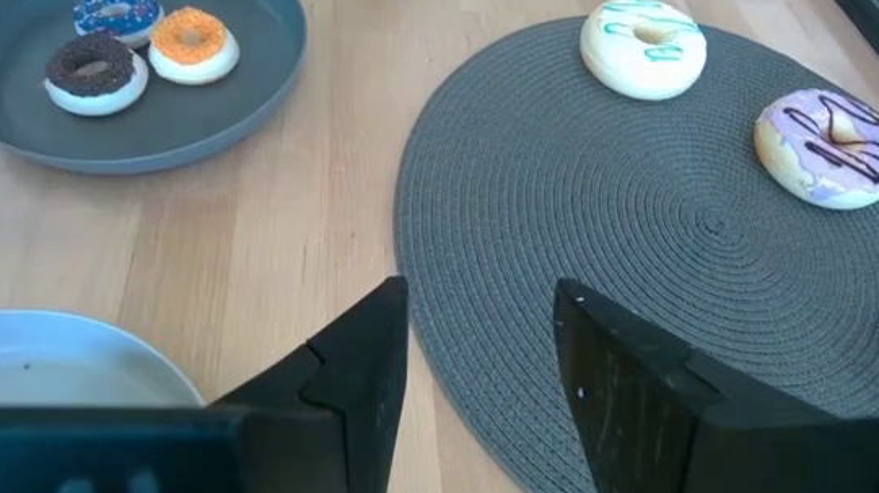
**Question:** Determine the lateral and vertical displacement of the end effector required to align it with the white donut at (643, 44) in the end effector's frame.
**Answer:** right 12.3 centimeters, up 4.7 centimeters

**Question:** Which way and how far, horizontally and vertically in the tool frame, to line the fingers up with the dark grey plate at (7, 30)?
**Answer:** left 27.4 centimeters, up 5.6 centimeters

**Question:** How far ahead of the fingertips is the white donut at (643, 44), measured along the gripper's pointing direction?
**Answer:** 26.6 centimeters

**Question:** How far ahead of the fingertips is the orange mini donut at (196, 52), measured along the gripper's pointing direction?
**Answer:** 22.9 centimeters

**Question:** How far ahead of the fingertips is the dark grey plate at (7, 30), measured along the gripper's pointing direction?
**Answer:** 24.3 centimeters

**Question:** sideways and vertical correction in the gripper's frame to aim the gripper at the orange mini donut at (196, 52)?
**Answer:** left 15.4 centimeters, up 4.3 centimeters

